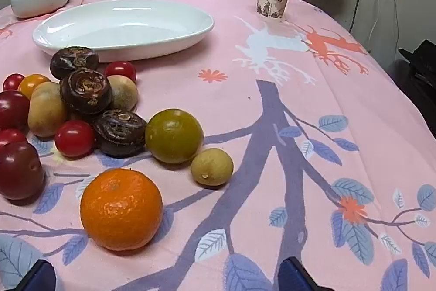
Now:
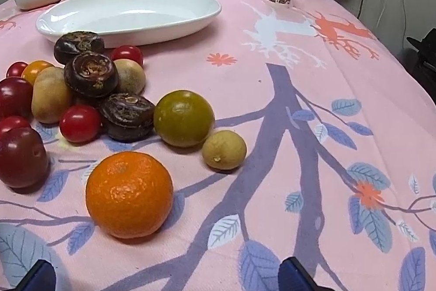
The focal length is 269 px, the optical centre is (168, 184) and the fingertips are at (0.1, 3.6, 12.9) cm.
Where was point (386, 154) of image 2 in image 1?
[370, 169]
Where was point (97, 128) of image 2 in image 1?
[91, 143]
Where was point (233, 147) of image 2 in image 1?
[220, 165]
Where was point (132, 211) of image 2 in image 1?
[124, 226]
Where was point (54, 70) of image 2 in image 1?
[50, 85]
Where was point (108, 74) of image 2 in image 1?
[102, 91]
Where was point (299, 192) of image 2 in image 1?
[283, 208]
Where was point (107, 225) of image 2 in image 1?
[100, 238]
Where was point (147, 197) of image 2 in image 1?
[138, 213]
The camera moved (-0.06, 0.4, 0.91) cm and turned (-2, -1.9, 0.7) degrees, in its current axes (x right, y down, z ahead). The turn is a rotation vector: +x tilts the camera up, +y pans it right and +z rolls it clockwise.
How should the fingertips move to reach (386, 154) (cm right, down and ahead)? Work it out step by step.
In image 1: (370, 169)
Lens distortion: too large to triangulate
Depth: about 18.0 cm
Right of the camera: about 19.5 cm
Down from the camera: about -2.7 cm
Offset = (right, down, depth) - fingertips = (19.5, -2.7, 18.0) - (0.1, 3.6, 12.9) = (19.4, -6.3, 5.1) cm
Would the fingertips close on that exact spot? no
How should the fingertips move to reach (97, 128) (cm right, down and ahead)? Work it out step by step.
In image 1: (91, 143)
Lens distortion: small
Corrected for the turn = (91, 143) rotated by (2, 1.9, -0.7) degrees = (100, 135)
Shift in y = 135 - 128 = 7 px, too small to triangulate
Depth: about 18.6 cm
Right of the camera: about -5.1 cm
Down from the camera: about -4.0 cm
Offset = (right, down, depth) - fingertips = (-5.1, -4.0, 18.6) - (0.1, 3.6, 12.9) = (-5.2, -7.6, 5.7) cm
Would the fingertips close on that exact spot? no
